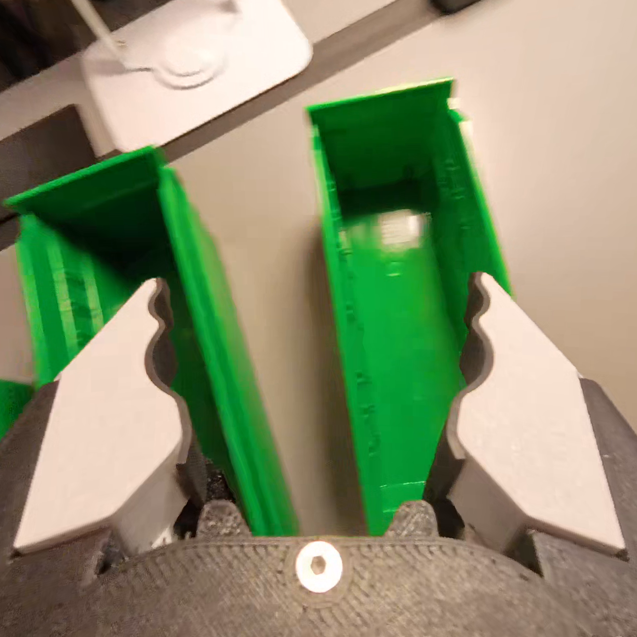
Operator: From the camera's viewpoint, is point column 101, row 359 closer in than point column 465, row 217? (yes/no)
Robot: yes
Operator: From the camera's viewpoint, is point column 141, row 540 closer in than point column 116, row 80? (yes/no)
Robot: yes
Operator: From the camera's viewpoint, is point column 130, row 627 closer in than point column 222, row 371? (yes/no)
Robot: yes
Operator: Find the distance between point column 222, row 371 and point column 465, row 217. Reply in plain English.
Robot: The actual distance between point column 222, row 371 and point column 465, row 217 is close to 19.2 centimetres.
